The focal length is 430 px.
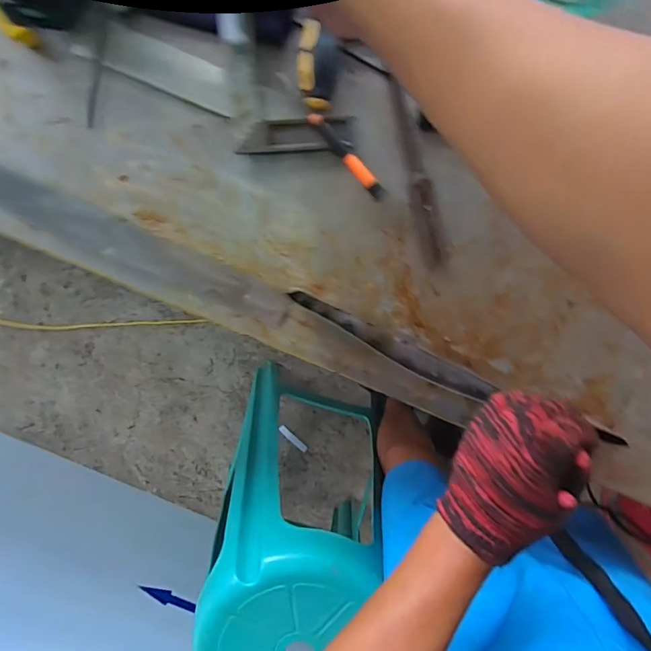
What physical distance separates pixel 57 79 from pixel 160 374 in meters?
0.93

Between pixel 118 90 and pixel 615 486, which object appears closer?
pixel 118 90

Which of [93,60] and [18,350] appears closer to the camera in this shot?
[93,60]

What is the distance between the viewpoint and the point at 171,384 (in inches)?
47.94

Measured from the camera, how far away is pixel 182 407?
1250 mm

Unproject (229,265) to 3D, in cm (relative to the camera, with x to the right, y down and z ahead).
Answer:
(-9.6, -6.0, 43.5)

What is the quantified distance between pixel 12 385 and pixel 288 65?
127.1cm

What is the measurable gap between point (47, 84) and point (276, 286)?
28.2 cm

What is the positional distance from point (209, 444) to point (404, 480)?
0.76 meters

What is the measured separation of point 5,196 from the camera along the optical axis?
16.30 inches

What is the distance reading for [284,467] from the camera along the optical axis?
1294 millimetres

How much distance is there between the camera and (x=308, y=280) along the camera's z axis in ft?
1.43

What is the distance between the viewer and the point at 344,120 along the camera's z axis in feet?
1.34

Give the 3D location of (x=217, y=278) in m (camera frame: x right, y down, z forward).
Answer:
(-0.108, -0.047, 0.434)

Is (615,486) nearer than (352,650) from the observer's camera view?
No

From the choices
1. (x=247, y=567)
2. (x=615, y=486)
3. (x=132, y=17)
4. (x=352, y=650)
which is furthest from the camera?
(x=247, y=567)

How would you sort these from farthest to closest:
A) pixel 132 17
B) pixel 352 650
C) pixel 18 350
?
pixel 18 350, pixel 132 17, pixel 352 650

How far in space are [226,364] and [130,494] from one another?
18.26 inches

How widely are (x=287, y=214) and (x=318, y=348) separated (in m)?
0.14

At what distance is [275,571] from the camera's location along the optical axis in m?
0.57

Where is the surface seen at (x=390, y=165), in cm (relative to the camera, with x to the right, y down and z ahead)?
(6.3, -15.5, 42.2)

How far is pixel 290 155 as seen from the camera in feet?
1.37

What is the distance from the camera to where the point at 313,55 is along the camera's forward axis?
1.239 feet
